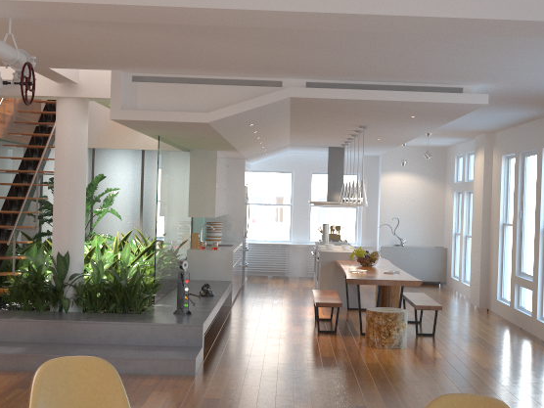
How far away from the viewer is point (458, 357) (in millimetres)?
8995

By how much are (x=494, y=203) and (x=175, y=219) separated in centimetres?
490

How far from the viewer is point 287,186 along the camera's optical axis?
1792cm

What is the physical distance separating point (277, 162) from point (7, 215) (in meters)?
7.98

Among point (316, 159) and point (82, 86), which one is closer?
point (82, 86)

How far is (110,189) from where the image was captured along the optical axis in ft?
40.7

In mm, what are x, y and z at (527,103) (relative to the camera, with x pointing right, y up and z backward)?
(2729, 1075, -9135)

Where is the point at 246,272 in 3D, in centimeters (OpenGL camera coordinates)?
(-49, -132, -1677)

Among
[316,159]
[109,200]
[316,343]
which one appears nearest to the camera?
[316,343]

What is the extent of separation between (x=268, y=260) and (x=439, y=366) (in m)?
9.48

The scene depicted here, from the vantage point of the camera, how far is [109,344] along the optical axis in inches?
330

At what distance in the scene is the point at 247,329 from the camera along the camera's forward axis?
10575 millimetres

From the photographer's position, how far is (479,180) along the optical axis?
13510mm

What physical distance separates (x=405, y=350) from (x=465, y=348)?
28.9 inches

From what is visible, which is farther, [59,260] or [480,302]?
[480,302]

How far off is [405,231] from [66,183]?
949 cm

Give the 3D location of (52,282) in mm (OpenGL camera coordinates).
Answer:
(-2265, -809, -9093)

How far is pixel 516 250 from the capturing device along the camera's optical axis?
460 inches

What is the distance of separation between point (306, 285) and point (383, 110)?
785 centimetres

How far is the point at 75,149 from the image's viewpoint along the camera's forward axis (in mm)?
9042

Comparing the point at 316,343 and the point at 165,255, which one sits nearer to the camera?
the point at 316,343

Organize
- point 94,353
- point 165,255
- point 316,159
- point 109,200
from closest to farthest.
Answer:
1. point 94,353
2. point 165,255
3. point 109,200
4. point 316,159

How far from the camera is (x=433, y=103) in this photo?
7.89m
